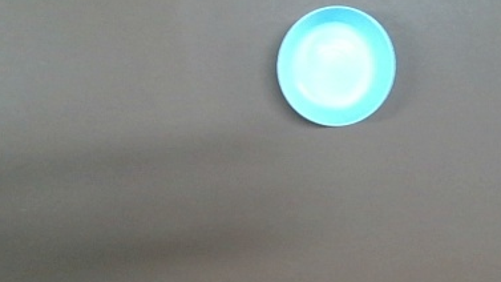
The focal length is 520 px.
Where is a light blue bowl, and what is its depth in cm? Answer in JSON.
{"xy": [336, 52], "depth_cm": 56.2}
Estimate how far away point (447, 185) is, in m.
0.616
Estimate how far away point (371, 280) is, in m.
0.646
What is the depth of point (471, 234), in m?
0.634
